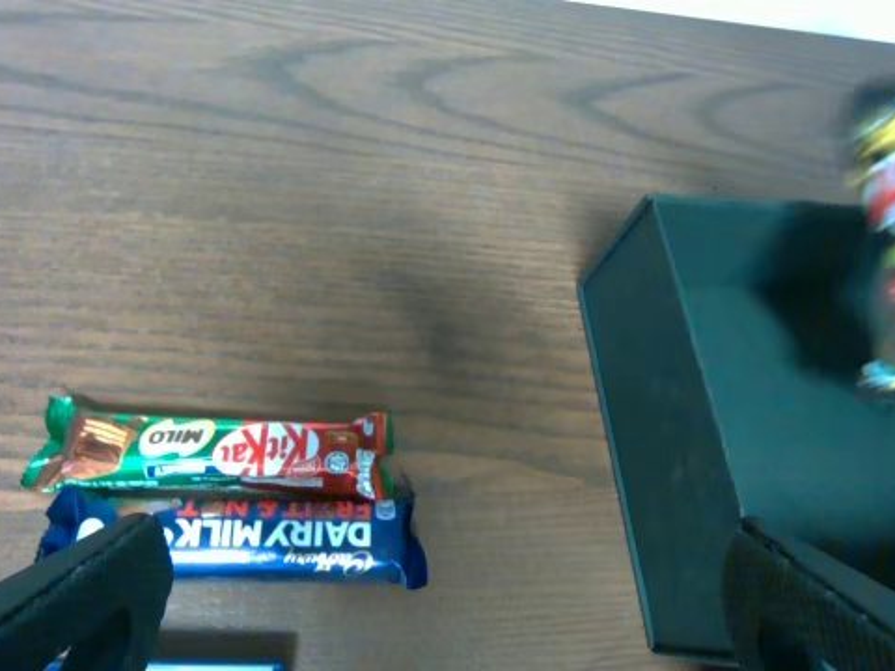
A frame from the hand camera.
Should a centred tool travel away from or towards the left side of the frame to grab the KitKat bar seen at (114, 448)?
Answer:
towards
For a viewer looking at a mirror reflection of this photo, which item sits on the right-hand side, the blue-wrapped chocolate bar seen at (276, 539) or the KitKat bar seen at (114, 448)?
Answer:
the KitKat bar
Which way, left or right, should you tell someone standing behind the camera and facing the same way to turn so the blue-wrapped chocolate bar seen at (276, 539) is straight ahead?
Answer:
left
